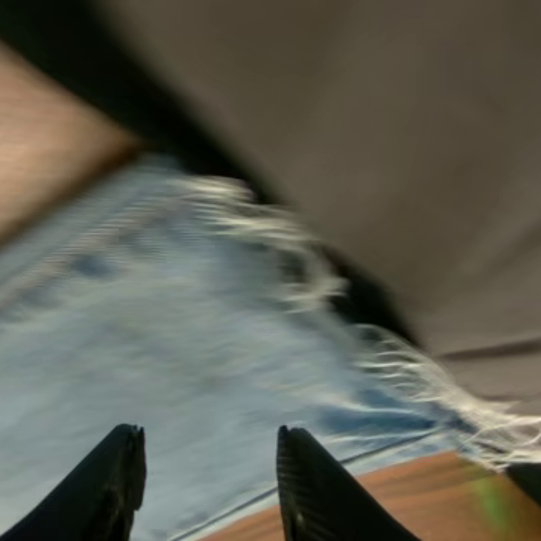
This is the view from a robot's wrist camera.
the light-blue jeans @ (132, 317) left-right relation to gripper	left
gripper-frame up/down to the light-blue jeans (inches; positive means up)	0.3
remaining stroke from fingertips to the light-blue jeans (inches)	1.5
